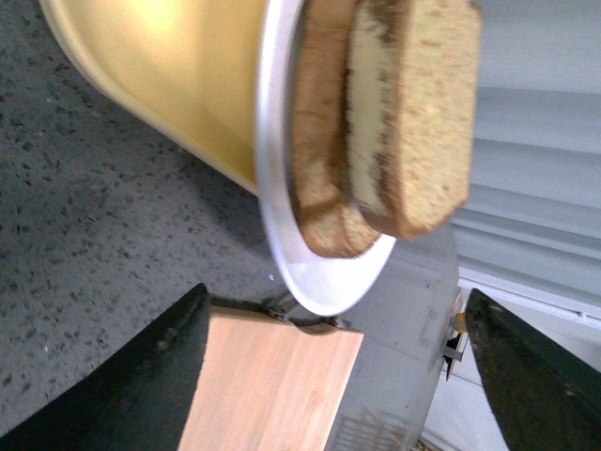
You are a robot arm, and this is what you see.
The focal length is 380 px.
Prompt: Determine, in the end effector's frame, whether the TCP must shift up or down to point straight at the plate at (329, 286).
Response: down

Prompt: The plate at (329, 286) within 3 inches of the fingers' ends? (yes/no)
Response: no

